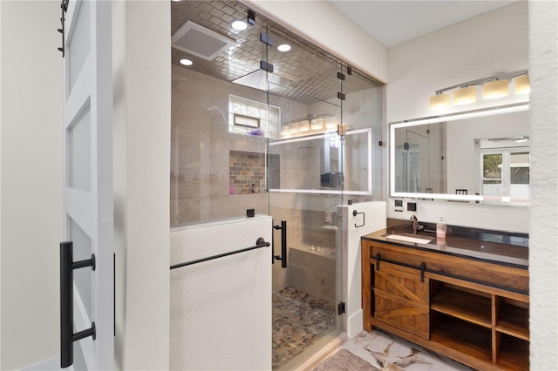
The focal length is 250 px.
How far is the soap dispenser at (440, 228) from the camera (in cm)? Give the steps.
Edge pixels: (441, 217), (441, 238)
Physical span ~ 20.2 cm
Span in the image = 238 - 217 = 21 px
Depth = focal length * physical span / span in the image = 250 * 20.2 / 21 = 240.5 cm
